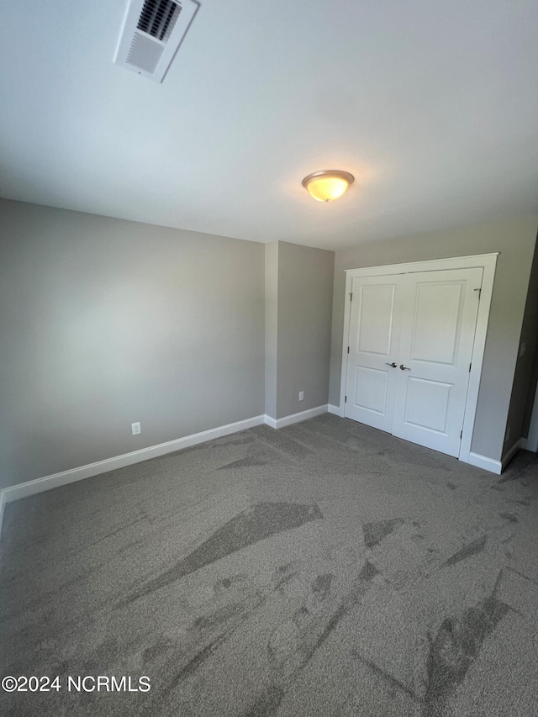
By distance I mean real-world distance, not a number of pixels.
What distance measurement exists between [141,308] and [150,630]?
2.40 m

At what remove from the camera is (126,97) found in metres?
1.16

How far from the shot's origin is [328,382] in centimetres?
436

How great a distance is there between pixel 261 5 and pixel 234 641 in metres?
2.42

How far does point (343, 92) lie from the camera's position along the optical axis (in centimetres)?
111

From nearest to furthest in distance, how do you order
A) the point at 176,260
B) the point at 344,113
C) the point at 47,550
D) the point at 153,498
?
the point at 344,113, the point at 47,550, the point at 153,498, the point at 176,260

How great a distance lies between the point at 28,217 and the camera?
2244 millimetres

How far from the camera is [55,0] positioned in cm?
79

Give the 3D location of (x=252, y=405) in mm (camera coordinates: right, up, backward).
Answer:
(-218, -625, -3854)

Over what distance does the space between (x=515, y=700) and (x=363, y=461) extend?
6.11ft

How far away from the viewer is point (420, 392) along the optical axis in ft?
11.0

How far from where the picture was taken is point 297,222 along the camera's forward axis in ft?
8.84

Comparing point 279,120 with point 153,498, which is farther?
point 153,498

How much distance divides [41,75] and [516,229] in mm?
3357

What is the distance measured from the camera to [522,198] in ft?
6.86

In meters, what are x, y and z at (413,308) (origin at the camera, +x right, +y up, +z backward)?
(1.64, 0.56, -3.30)

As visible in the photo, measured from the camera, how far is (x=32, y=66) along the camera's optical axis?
3.34ft

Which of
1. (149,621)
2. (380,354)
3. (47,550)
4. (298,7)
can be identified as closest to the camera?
(298,7)

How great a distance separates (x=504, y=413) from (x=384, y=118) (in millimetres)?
2770

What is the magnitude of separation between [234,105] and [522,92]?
110 cm

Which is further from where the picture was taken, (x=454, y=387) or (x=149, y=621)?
(x=454, y=387)

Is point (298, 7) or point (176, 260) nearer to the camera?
point (298, 7)

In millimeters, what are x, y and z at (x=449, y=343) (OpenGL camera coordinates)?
(1899, 159, -3057)
